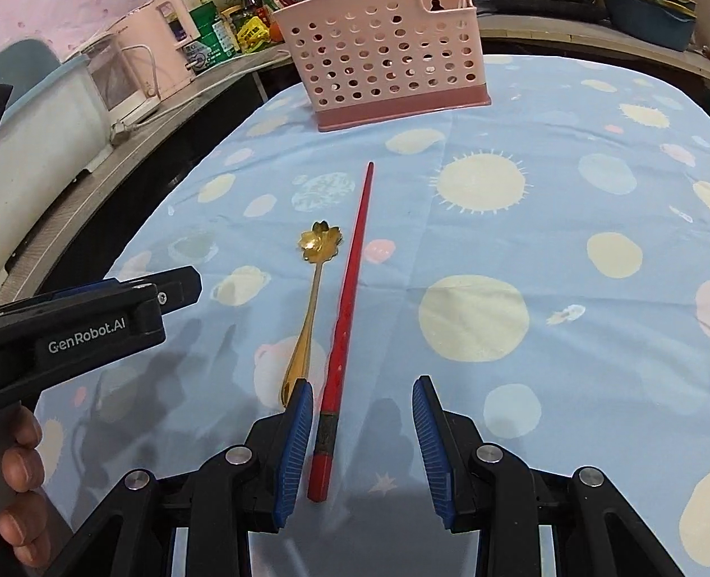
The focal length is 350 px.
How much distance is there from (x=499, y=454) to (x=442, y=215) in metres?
0.16

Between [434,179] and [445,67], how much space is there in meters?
0.14

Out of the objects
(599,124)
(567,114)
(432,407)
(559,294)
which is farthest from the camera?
(567,114)

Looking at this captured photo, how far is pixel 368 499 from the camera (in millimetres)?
120

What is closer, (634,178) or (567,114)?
(634,178)

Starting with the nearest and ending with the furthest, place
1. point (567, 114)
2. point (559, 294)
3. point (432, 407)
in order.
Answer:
point (432, 407) < point (559, 294) < point (567, 114)

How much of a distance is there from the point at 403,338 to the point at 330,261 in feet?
0.24

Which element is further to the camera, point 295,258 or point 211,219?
point 211,219

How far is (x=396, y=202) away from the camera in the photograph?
0.23 meters

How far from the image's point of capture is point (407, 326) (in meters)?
0.17

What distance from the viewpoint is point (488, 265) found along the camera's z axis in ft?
0.58

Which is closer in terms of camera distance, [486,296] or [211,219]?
[486,296]

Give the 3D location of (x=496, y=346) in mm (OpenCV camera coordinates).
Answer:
(64, 26, 147)

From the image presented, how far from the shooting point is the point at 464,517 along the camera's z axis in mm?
61

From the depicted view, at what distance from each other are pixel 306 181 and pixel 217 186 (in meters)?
0.12

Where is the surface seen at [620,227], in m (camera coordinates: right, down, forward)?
(0.159, -0.039, 0.162)

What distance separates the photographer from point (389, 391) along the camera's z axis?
149mm

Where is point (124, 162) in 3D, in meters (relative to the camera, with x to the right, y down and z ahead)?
(-0.290, -0.161, 0.347)

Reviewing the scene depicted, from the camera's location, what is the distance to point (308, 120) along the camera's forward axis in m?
0.38

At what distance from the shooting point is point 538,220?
18.4 cm

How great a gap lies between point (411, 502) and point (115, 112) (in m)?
0.73

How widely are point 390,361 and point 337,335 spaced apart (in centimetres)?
3.1

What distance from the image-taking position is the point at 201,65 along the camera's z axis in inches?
27.06
